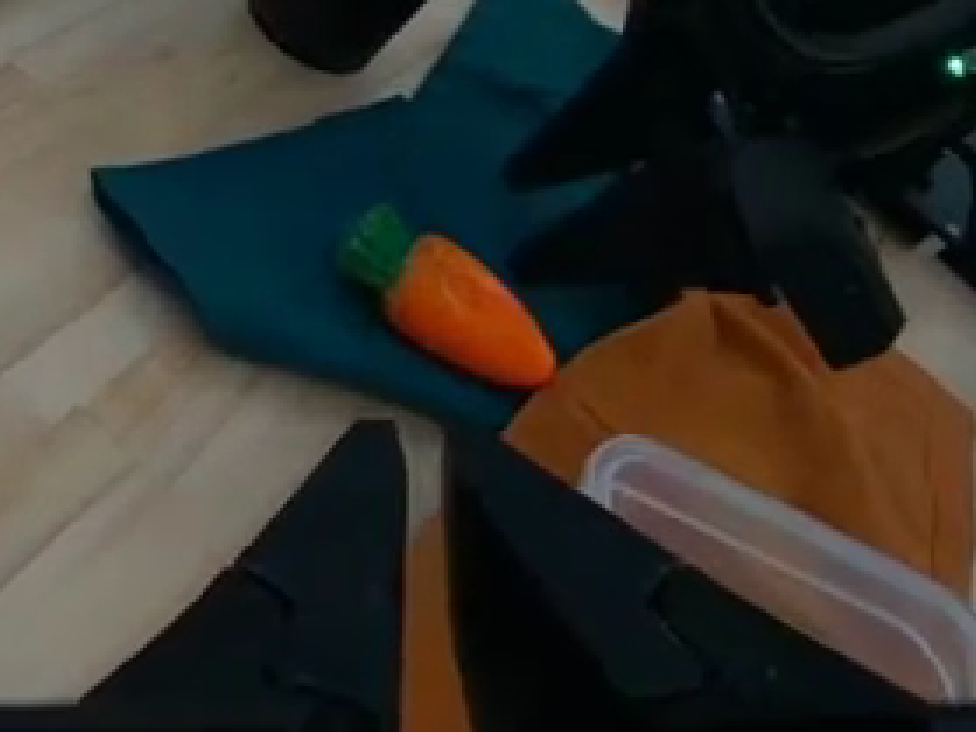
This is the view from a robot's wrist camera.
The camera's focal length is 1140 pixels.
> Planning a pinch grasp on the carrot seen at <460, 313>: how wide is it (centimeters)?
3.7 cm
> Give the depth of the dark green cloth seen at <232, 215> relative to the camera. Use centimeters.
41.6 cm
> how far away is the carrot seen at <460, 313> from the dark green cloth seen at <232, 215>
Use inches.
3.5 in
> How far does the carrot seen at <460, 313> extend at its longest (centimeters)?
9.1 cm
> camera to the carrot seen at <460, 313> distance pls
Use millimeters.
404 mm
